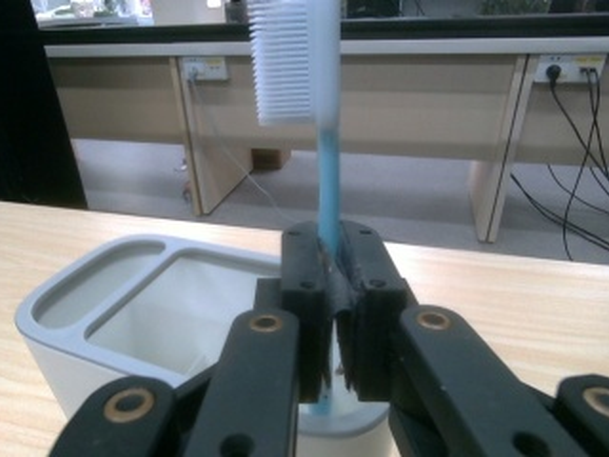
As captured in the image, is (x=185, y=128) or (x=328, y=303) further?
(x=185, y=128)

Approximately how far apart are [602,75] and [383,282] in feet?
4.83

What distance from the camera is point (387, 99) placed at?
140.1cm

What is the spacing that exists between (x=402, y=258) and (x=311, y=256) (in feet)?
1.00

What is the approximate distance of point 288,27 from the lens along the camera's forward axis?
9.0 cm

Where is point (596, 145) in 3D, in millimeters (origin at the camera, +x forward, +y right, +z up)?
(1291, 893, 254)

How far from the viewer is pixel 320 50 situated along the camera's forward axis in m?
0.09

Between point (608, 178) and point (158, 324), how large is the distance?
1514 mm

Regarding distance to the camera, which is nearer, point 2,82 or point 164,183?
point 2,82

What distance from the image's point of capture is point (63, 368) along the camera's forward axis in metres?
0.15

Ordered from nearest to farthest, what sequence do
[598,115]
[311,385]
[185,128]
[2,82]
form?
[311,385] < [2,82] < [598,115] < [185,128]

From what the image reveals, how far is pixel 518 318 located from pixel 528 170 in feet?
6.56

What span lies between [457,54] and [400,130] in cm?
28.9

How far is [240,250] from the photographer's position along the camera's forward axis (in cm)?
19.3

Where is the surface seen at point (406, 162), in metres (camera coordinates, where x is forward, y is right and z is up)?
(2.308, 0.560, 0.363)

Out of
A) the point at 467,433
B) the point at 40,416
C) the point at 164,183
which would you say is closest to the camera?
the point at 467,433

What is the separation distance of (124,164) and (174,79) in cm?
106.6

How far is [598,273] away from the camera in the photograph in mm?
358

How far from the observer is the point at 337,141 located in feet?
0.31

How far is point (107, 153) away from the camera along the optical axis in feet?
8.36

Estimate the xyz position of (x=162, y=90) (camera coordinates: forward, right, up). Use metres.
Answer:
(1.548, -0.540, 0.525)

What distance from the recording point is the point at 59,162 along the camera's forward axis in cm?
127.4

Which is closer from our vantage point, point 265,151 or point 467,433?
point 467,433
